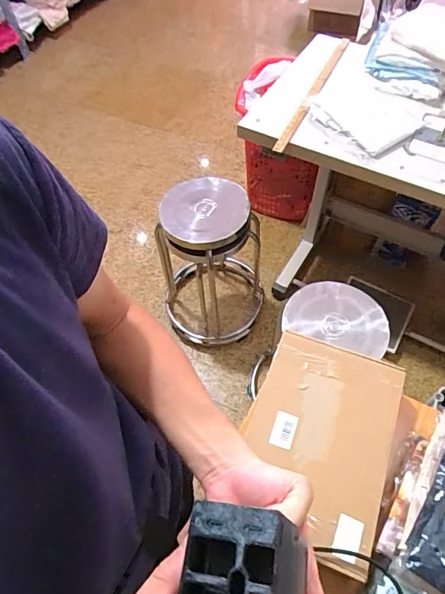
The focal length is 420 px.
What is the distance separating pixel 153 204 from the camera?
1.906 metres

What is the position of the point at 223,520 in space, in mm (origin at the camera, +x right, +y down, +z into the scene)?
(0, 129, 242)

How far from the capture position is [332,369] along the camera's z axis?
26.06 inches

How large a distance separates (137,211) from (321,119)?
3.353ft

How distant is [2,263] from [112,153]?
191.9cm

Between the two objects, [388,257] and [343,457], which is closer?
[343,457]

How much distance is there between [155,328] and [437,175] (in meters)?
0.869

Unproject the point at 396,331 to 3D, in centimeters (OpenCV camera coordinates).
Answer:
(63.8, 12.8, 152.9)

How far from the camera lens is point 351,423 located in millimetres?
636

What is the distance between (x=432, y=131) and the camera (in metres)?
1.082

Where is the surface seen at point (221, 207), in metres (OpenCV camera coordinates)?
(-0.004, -0.257, 1.203)

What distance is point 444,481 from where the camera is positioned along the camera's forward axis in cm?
52.4

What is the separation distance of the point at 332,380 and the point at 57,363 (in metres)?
0.470

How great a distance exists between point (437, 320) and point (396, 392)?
4.136 feet

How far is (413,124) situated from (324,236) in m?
0.555

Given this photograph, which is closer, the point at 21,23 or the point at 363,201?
the point at 363,201

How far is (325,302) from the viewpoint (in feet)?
3.635

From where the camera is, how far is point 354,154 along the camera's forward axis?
104.4 centimetres

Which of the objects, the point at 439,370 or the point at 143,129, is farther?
the point at 143,129

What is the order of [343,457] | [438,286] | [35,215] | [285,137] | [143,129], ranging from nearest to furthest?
[35,215] < [343,457] < [285,137] < [438,286] < [143,129]

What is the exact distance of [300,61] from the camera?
138.6cm

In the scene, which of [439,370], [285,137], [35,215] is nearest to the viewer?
[35,215]

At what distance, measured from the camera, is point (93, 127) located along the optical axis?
2.068 metres
